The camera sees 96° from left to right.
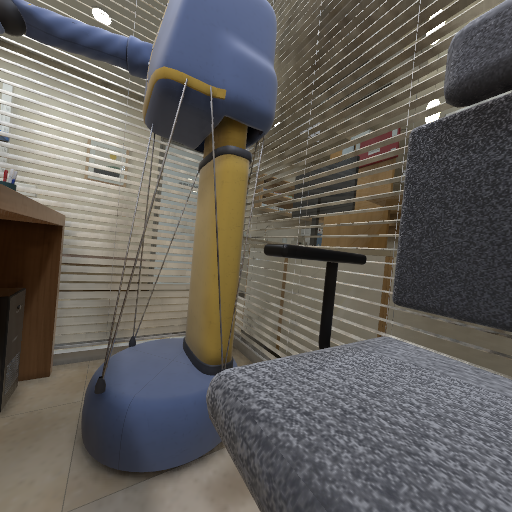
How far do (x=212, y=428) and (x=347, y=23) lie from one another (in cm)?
158.3

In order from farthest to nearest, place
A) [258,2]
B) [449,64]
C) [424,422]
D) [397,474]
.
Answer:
[258,2] → [449,64] → [424,422] → [397,474]

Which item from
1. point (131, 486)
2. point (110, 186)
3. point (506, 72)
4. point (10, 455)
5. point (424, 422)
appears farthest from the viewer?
point (110, 186)

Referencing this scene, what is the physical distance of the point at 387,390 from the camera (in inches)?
11.84

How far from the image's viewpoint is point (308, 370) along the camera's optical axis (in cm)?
33.4

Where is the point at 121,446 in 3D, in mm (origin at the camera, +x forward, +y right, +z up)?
(630, -371, -526)

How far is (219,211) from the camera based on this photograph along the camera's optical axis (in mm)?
825

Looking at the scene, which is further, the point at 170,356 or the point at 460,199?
the point at 170,356

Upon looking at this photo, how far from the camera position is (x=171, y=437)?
25.47 inches

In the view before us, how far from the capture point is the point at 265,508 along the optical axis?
0.599 ft

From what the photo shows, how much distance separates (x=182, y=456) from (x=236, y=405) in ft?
1.997

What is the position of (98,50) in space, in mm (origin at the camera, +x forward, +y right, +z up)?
(925, -639, 833)

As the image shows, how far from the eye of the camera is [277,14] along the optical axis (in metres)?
1.332

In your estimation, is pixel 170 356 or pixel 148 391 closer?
pixel 148 391

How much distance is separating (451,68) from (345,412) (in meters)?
0.664

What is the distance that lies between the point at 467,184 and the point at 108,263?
141.0cm

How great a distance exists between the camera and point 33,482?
59.6 centimetres

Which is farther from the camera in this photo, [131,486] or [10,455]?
[10,455]

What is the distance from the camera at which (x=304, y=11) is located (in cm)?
113.9

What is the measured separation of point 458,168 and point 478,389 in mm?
403

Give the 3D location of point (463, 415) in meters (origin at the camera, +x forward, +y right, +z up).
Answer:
(0.264, 0.240, -0.184)

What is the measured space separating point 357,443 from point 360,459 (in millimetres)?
17

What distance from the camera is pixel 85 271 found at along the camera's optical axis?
3.738ft
